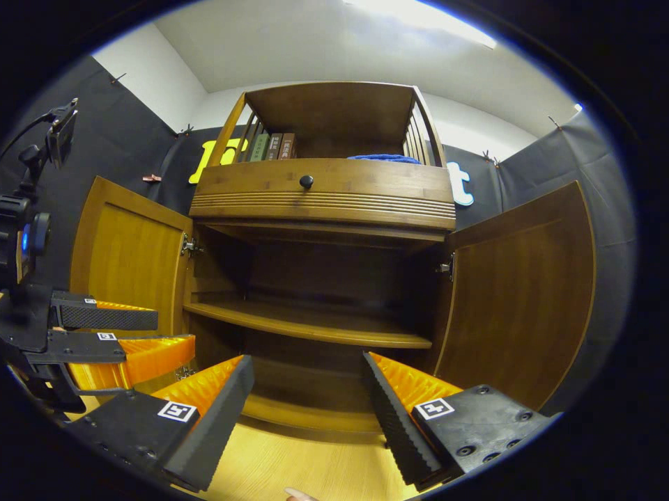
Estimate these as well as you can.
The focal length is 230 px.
measured distance the surface at (341, 218) to the brown wooden double-door shoe cabinet seen at (320, 278): 0.39 m.
distance the surface at (233, 268) to the surface at (368, 283): 0.44 m.
est. distance the surface at (166, 392) to the surface at (159, 206): 0.36 m.
